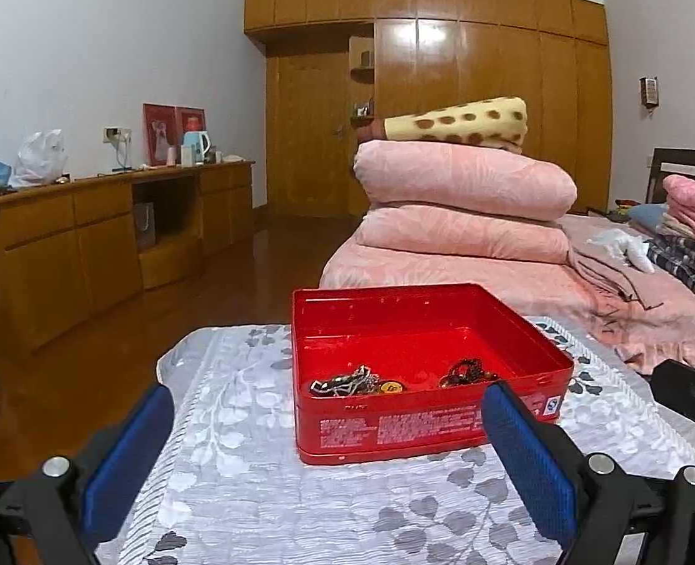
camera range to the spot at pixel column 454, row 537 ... 21.3 cm.
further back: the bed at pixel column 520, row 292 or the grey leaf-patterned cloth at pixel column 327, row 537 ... The bed.
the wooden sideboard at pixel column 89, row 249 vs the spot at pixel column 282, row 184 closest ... The wooden sideboard at pixel column 89, row 249.
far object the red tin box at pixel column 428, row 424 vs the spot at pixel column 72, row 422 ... The spot at pixel column 72, row 422.
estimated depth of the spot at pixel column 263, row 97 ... 381.8 cm.
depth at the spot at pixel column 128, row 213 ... 160.8 cm.
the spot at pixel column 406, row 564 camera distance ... 19.4 cm.
